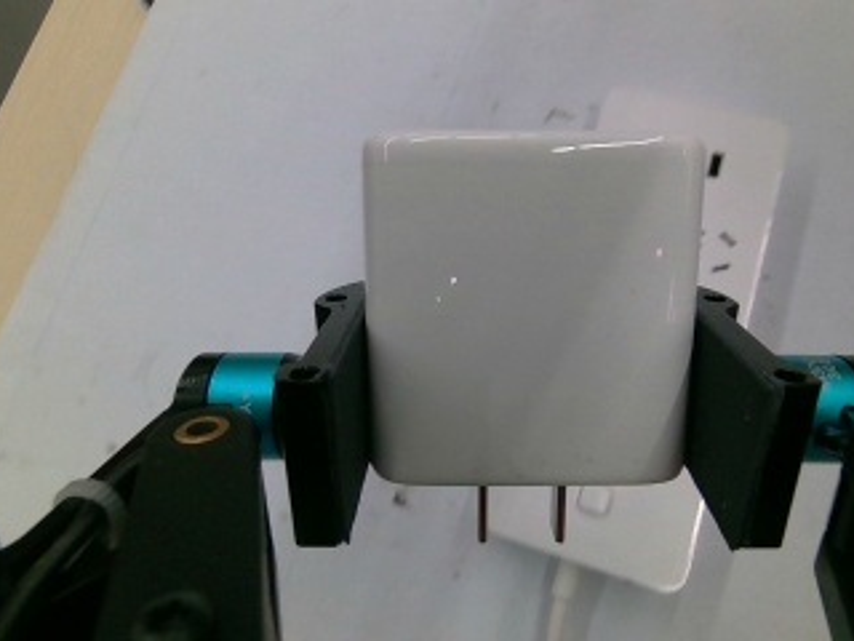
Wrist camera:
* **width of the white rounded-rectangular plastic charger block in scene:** 5 centimeters
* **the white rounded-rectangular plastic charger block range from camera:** 9 centimeters
